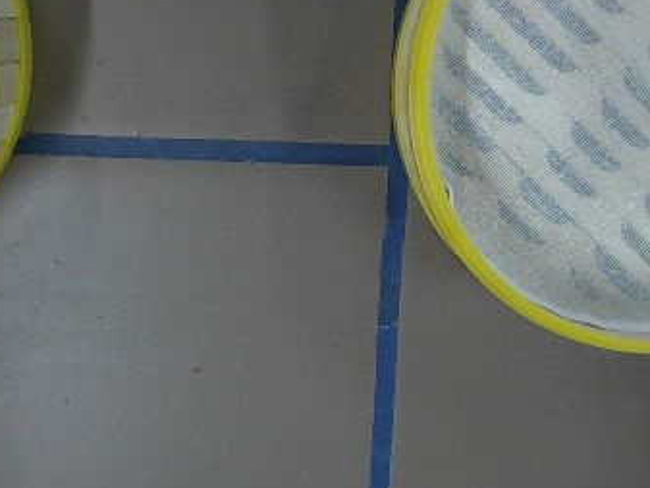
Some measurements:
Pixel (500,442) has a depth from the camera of 17.9in.
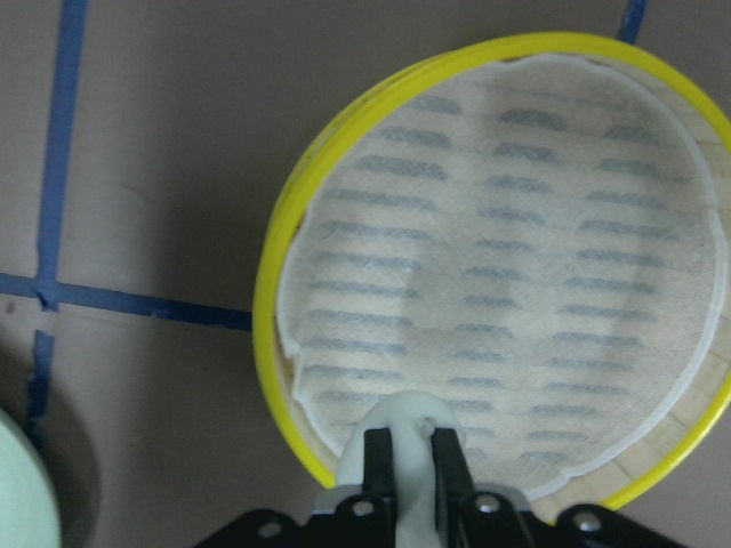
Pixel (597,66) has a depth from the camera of 8.6in.
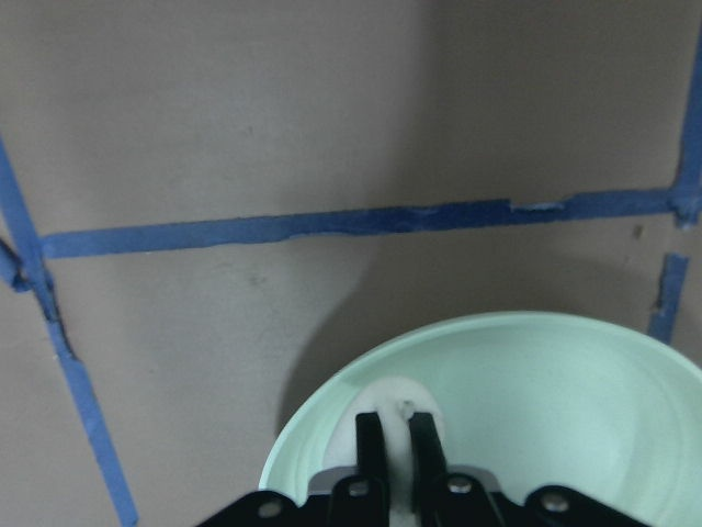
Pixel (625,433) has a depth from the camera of 8.4in.
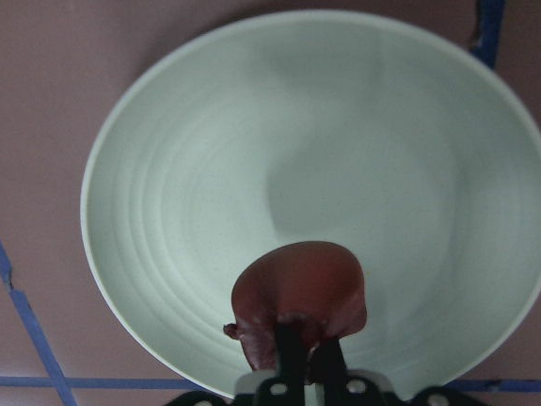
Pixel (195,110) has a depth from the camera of 6.8in.
